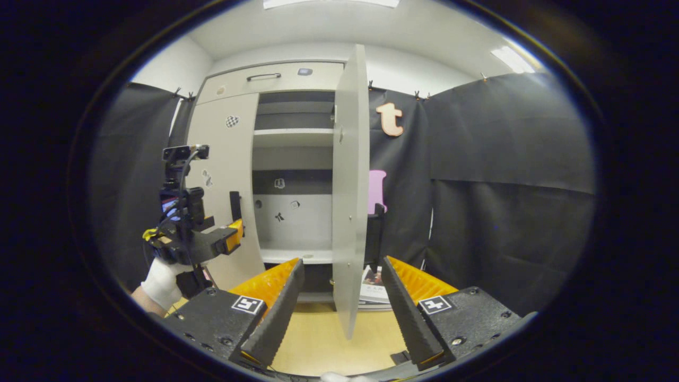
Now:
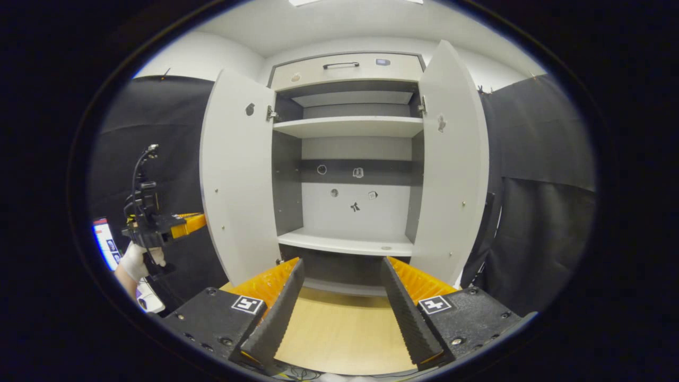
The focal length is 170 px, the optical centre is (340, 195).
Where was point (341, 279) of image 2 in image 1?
hidden
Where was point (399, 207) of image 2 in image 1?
[322, 215]
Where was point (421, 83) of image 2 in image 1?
[337, 92]
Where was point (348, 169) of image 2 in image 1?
[270, 180]
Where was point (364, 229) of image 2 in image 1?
[291, 239]
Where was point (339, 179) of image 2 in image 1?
[263, 190]
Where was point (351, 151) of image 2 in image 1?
[273, 161]
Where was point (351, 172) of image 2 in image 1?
[273, 183]
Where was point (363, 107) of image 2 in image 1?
[286, 118]
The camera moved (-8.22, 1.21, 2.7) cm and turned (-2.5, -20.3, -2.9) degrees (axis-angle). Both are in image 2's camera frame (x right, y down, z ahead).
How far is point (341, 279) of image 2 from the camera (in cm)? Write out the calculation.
Match in image 1: hidden, so can't triangulate
Estimated depth ~ 69.4 cm
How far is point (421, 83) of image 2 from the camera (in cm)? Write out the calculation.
Match in image 1: (337, 92)
Lens distortion: too large to triangulate
Estimated depth ~ 34.3 cm
